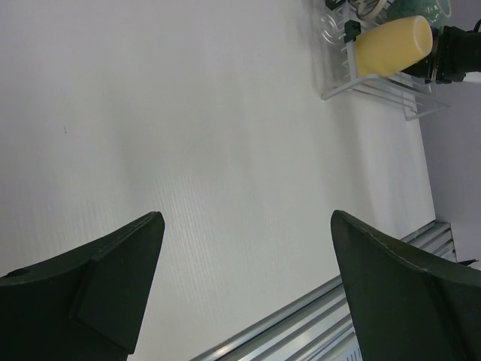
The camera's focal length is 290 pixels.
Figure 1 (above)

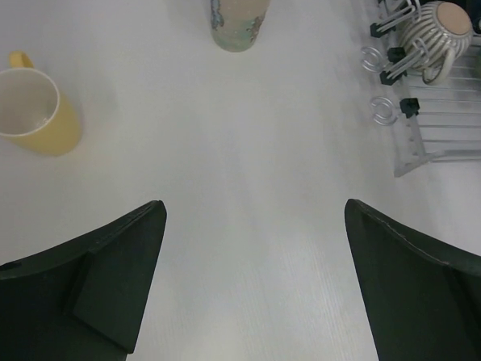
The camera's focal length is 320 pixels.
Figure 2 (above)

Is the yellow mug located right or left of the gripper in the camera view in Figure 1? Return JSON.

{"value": "right"}

